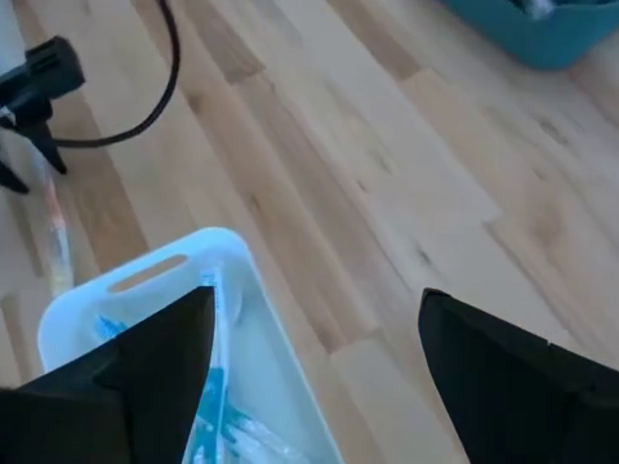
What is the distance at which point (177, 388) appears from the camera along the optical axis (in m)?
0.077

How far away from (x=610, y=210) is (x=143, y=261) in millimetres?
348

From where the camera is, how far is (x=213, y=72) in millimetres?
408

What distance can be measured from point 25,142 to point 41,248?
0.391ft

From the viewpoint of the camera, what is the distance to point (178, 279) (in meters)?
0.282

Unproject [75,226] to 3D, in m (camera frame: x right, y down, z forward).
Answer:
(-0.208, -0.005, 0.355)

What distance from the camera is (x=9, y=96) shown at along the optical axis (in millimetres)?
305

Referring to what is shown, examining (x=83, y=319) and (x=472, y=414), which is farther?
(x=83, y=319)

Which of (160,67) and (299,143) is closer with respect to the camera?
(299,143)

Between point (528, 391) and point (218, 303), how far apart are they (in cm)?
22.2

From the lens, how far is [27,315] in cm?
32.8

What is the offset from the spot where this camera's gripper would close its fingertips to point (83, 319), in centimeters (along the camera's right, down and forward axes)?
(-14.9, 3.7, 14.9)

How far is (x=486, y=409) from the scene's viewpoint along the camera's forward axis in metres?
0.080

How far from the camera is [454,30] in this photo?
40.8 centimetres

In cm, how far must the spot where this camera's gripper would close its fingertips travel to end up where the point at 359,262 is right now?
22.5

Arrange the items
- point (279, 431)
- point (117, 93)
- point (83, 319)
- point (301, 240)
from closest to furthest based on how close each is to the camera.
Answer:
point (83, 319) → point (279, 431) → point (301, 240) → point (117, 93)

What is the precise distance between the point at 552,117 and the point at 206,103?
12.06 inches

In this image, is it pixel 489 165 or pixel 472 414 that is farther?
pixel 489 165

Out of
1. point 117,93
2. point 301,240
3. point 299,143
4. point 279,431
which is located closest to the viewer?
point 279,431

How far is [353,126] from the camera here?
1.234 feet

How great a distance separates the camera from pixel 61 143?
0.383 metres

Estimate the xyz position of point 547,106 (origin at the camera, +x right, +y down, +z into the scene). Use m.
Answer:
(0.204, -0.108, 0.373)

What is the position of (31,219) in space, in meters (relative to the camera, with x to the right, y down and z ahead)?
(-0.252, -0.011, 0.360)

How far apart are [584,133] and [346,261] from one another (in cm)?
22.7

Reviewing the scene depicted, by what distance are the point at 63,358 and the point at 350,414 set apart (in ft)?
0.635

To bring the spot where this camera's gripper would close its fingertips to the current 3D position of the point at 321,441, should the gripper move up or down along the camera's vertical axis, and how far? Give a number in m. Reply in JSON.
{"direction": "down", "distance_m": 0.123}

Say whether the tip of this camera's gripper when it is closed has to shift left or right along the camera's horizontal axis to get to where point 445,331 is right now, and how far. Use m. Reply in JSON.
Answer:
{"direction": "right", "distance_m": 0.027}
